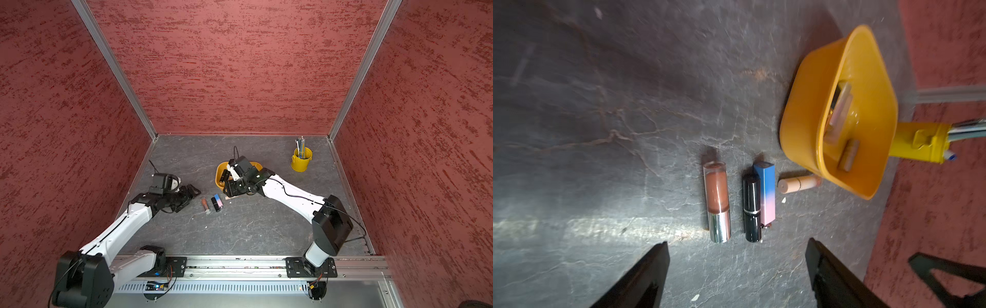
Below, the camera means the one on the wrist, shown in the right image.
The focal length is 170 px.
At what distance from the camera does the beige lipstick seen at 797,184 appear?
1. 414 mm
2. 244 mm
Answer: 2
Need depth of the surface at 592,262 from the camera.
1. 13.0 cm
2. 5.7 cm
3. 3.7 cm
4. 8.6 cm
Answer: 1
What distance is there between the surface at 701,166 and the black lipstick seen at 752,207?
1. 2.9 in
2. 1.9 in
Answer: 1
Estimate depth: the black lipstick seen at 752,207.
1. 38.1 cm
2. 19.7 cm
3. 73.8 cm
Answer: 2
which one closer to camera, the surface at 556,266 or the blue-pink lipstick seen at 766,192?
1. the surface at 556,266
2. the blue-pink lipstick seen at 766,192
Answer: 1
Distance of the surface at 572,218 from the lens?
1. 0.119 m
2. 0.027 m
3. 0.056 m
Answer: 1
